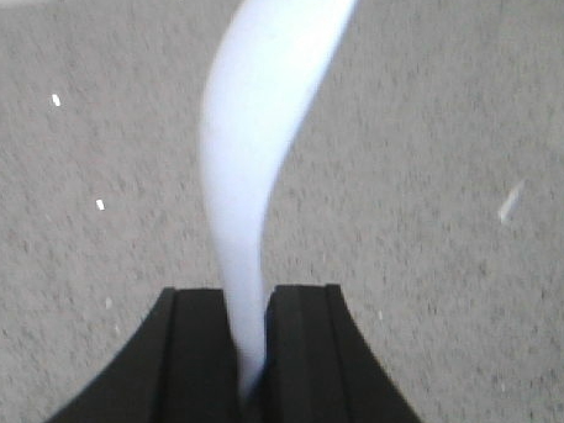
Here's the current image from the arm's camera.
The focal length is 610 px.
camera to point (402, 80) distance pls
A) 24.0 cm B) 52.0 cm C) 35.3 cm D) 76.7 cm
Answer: B) 52.0 cm
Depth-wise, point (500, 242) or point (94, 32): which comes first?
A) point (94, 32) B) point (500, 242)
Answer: B) point (500, 242)
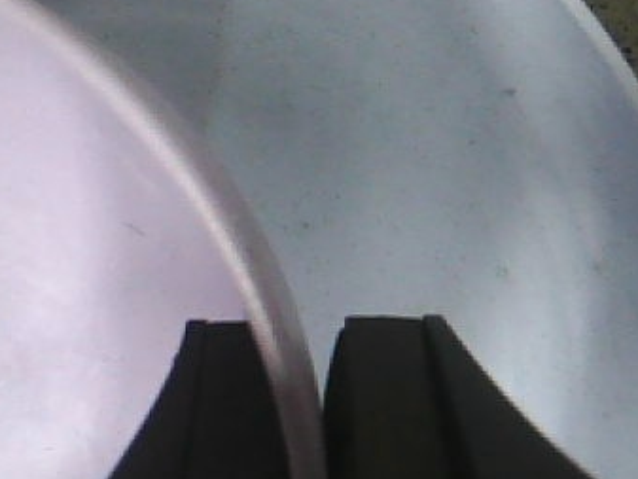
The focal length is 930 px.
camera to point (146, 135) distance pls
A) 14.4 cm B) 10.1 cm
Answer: B) 10.1 cm
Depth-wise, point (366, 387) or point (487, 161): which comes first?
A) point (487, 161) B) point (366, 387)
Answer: B) point (366, 387)
